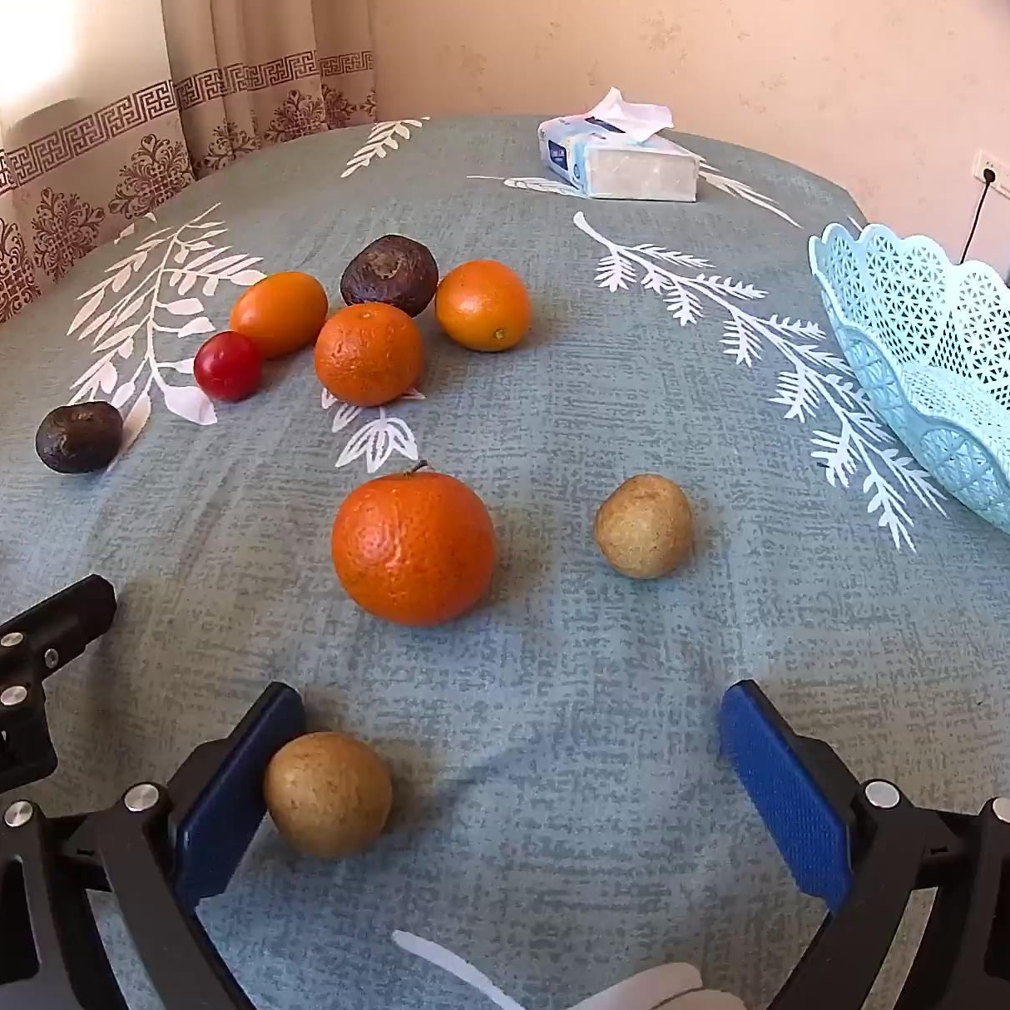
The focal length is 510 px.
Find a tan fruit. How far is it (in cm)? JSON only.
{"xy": [645, 523], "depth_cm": 12.0}
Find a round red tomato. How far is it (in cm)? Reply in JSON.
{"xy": [229, 366], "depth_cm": 17.1}
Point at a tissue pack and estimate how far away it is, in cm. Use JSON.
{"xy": [589, 151], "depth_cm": 27.4}
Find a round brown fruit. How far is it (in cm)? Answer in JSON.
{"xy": [395, 272], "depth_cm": 17.5}
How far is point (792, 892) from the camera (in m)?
0.081
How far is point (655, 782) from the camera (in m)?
0.100
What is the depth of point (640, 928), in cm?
8.1
